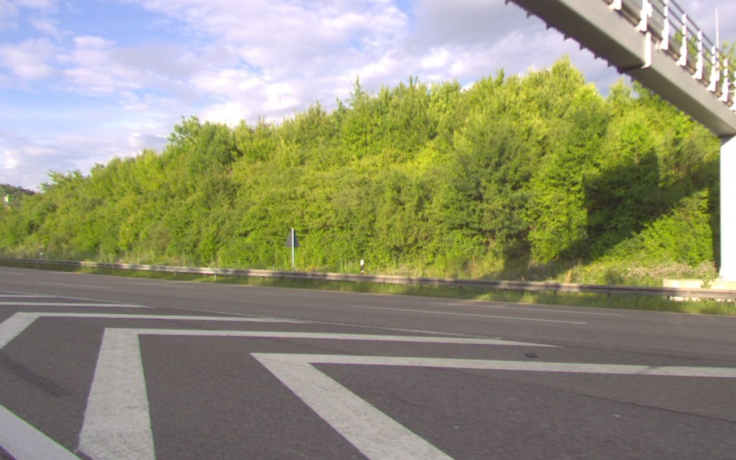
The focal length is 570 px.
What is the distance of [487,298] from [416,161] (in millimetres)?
21666

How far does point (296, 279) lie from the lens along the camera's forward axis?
2846 centimetres

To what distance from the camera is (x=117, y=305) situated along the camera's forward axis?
15481mm

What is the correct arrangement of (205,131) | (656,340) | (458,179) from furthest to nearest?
(205,131)
(458,179)
(656,340)

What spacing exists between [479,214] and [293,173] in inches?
690

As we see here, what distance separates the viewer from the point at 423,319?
491 inches

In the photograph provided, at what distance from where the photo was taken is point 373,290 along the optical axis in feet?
82.5

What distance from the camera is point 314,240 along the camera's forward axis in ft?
113

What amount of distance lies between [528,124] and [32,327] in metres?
26.9

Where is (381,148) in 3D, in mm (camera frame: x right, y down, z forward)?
(1058, -6169, 44174)

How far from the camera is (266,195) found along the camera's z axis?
1488 inches

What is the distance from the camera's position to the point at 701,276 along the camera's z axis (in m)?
21.2

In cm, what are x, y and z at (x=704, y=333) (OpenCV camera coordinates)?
(636, 191, 1019)

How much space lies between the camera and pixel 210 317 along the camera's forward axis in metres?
12.4

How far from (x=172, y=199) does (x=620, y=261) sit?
3854 centimetres

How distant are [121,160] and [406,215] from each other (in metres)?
59.7

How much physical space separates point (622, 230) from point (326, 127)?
34969 millimetres

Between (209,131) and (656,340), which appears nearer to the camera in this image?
(656,340)

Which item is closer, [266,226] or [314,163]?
[266,226]

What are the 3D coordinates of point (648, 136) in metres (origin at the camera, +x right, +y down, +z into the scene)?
(13.22, -4.29, 25.70)

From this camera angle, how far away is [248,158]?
54.4m

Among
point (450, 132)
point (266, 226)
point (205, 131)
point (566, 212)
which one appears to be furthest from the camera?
point (205, 131)

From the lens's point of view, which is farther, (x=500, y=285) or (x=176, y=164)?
(x=176, y=164)
